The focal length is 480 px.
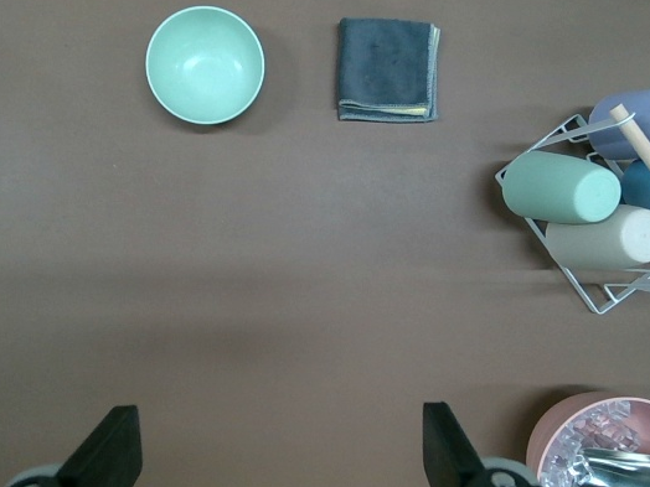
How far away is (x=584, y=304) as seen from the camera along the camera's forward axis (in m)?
0.632

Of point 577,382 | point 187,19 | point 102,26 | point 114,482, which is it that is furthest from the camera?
point 577,382

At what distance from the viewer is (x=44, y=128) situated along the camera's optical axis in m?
0.589

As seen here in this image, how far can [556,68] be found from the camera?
619mm

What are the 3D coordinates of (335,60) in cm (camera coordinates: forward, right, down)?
(60.3, 1.3, -23.3)

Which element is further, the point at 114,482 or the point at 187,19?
the point at 187,19

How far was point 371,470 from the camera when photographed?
629 millimetres

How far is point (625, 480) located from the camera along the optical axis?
1.916ft

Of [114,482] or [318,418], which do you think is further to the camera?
[318,418]

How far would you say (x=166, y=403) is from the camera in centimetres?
61.2

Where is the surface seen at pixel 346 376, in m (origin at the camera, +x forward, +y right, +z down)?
(0.622, 0.028, 0.171)

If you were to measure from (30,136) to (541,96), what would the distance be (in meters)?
0.652

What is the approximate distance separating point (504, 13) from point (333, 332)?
0.466 m

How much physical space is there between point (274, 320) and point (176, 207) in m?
0.189

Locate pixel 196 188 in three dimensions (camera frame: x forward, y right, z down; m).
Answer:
(0.602, -0.162, -0.069)

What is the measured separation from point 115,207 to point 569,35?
622 millimetres

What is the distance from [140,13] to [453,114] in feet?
1.361

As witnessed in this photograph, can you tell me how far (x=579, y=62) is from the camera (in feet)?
2.034

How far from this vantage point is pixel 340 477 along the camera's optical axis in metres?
0.628

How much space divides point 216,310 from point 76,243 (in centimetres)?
19.6

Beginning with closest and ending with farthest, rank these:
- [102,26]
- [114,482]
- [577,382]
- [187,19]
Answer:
1. [114,482]
2. [187,19]
3. [102,26]
4. [577,382]

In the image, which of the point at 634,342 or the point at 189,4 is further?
the point at 634,342

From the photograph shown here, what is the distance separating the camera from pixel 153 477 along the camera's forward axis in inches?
24.22
